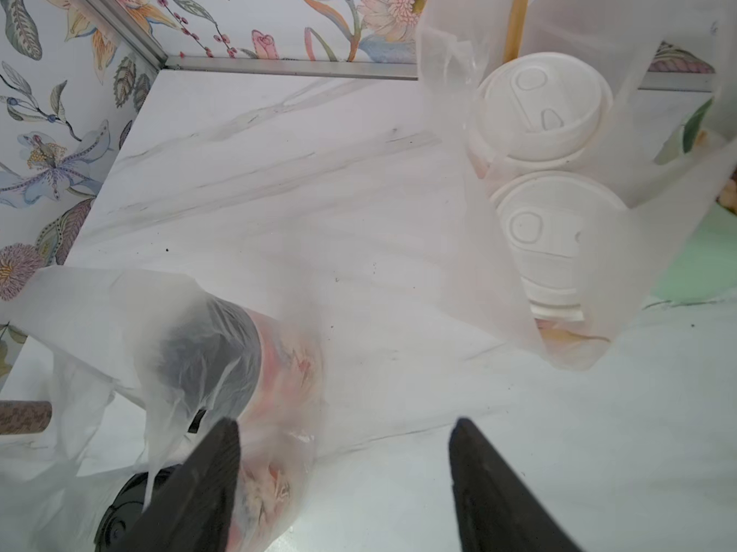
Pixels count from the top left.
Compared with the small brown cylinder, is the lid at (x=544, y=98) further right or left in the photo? Right
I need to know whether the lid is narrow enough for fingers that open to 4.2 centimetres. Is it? Nope
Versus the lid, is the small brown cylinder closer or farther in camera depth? Farther
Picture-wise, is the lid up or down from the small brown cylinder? Up
